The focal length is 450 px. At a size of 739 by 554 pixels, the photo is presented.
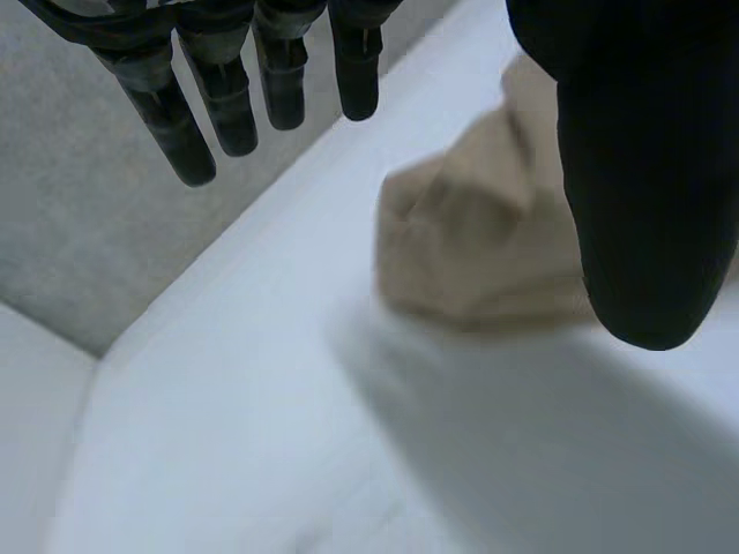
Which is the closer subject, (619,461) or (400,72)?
(619,461)

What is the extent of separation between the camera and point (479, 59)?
490 millimetres

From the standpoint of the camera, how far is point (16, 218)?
60.2cm

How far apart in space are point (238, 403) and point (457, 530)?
0.720 feet

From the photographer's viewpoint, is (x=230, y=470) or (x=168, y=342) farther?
(x=168, y=342)

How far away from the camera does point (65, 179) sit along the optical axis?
1.991 ft

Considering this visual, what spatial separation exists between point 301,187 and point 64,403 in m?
0.40

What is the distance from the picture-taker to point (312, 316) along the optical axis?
36.9cm

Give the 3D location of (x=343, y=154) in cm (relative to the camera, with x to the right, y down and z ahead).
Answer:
(-3.5, -16.2, 57.9)

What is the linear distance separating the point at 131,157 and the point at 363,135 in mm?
328

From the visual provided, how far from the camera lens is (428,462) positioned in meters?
0.21

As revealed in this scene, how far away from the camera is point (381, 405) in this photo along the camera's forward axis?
0.26 metres

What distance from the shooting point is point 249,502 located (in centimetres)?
27.2

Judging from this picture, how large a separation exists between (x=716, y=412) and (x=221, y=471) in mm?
285

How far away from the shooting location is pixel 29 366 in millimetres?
564

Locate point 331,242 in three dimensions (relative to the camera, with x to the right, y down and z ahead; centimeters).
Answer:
(-3.7, -3.6, 43.2)

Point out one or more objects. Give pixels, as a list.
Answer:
- shorts (485, 244)

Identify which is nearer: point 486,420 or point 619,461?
point 619,461
